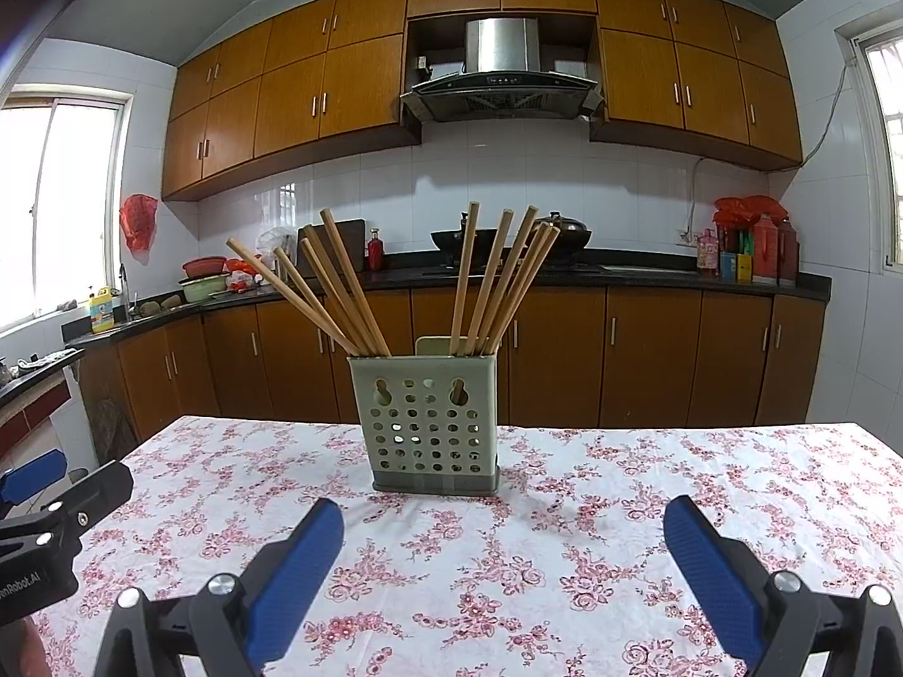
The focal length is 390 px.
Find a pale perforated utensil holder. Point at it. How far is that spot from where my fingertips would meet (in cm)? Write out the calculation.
Where the fingertips would meet: pixel (507, 501), depth ≈ 12.9 cm
Pale perforated utensil holder: pixel (427, 442), depth ≈ 35.0 cm
Forward = object depth - fingertip depth = 35.0 - 12.9 = 22.1 cm
Right of the fingertips ≈ -7.2 cm
Down from the fingertips ≈ 0.7 cm
Distance = √(forward² + right² + down²) = √(22.1² + (-7.2)² + 0.7²) = 23.3 cm
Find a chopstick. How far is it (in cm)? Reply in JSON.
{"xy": [455, 343], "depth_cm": 31.5}
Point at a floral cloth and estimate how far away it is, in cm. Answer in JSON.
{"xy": [518, 645], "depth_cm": 20.9}
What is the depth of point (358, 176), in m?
1.749
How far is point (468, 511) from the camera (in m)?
0.343
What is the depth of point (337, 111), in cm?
130.1
